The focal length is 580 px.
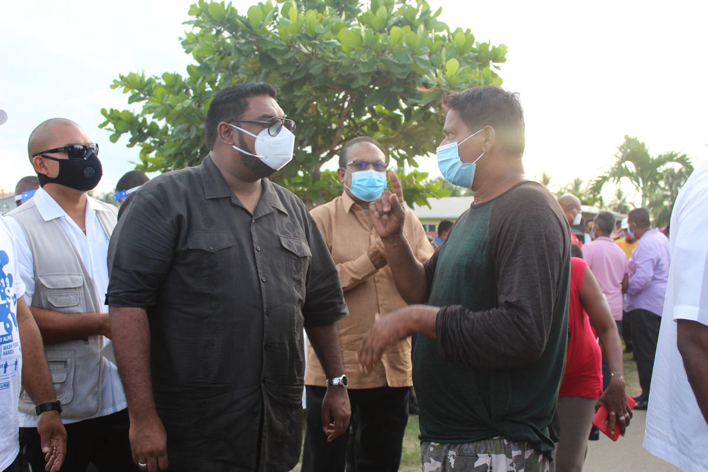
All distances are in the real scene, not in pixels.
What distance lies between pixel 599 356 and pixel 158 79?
16.7 feet

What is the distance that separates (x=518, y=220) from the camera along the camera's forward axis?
1.95 metres

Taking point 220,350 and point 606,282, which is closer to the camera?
point 220,350

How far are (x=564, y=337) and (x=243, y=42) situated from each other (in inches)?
157

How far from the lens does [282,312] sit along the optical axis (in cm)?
247

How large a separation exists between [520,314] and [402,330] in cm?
39

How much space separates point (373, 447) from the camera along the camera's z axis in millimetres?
3605

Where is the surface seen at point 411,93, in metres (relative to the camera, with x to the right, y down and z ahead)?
(0.53, -1.31, 5.30)

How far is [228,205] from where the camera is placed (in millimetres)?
2486

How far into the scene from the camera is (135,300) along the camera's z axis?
2.22 metres

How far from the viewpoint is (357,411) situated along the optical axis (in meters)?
3.72

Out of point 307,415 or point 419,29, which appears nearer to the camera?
point 307,415

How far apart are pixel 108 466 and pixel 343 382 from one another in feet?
4.14

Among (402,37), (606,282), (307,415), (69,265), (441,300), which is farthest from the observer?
(606,282)

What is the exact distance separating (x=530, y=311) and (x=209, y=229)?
129 centimetres

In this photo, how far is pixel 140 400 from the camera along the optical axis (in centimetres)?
219

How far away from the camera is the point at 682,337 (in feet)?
5.83

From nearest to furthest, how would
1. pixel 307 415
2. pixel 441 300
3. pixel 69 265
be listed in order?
pixel 441 300
pixel 69 265
pixel 307 415

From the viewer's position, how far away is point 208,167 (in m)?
2.58

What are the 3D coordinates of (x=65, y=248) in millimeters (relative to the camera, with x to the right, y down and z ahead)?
(-1429, 63, 2846)

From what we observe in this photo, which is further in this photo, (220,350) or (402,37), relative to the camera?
(402,37)

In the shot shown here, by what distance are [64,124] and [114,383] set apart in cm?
141

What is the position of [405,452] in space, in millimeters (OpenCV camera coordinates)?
(435, 1827, 4848)
